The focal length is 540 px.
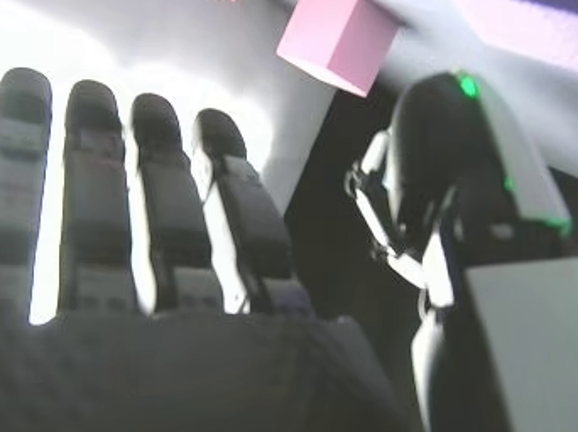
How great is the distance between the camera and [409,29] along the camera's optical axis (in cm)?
44.6

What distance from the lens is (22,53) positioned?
40.2 centimetres

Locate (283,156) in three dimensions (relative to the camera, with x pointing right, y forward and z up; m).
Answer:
(-0.008, 0.725, 0.079)

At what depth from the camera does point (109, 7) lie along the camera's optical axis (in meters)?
0.443

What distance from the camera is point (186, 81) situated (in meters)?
0.543

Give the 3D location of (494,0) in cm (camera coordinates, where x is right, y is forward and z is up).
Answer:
(5.9, 15.9, 6.2)

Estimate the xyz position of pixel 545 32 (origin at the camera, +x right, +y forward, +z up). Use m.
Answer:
(0.076, 0.163, 0.055)

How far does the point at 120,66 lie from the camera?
1.555 feet

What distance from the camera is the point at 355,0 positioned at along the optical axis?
41.3 centimetres

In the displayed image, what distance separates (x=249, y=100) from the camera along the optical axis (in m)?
0.627

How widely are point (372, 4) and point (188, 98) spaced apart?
8.51 inches

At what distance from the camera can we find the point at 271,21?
0.602 metres

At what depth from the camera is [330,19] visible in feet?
1.410
